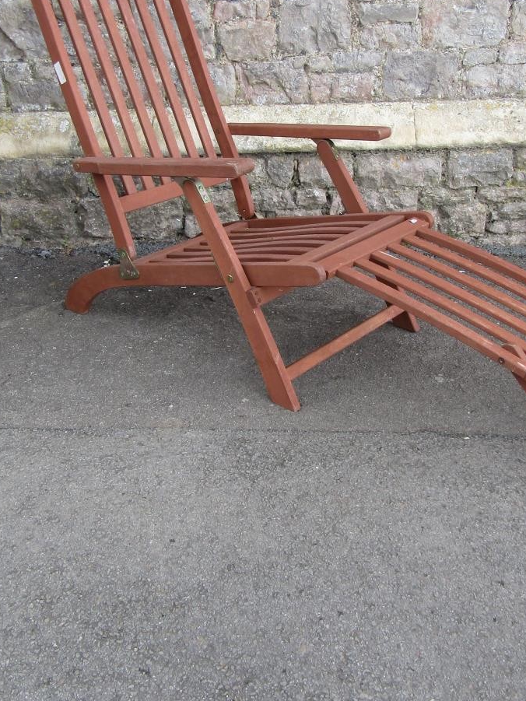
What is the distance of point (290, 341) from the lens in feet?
10.8

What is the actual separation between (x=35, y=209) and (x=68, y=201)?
0.53ft

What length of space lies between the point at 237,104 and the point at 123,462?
1.99 meters

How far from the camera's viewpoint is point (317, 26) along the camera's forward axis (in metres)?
3.79

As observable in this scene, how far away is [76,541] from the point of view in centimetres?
227

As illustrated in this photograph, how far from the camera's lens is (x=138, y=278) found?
3.13 meters

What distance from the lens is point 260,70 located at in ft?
12.7

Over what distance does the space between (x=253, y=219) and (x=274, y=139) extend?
0.62 m

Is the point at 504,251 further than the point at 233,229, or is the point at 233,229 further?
the point at 504,251

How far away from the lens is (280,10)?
12.4 ft

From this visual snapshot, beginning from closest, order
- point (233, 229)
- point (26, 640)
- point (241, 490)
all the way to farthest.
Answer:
point (26, 640) → point (241, 490) → point (233, 229)

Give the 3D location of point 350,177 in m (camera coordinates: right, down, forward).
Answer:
(0.33, -0.66, 3.32)

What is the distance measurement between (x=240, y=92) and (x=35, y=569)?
2.46 meters

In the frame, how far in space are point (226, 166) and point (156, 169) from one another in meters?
0.34

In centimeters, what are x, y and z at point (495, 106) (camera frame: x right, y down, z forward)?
(103, -109, 384)

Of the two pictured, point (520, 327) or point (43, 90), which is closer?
point (520, 327)

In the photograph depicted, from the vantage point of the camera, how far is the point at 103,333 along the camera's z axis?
339 cm

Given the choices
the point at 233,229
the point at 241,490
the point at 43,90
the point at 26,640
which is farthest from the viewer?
the point at 43,90

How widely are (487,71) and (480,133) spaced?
0.91 feet

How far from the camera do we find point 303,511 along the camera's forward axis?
2.35m

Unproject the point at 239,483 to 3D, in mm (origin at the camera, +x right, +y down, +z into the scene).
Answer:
(-65, 367, 2473)

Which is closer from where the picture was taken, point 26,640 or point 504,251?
point 26,640

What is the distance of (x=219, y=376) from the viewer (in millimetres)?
3053
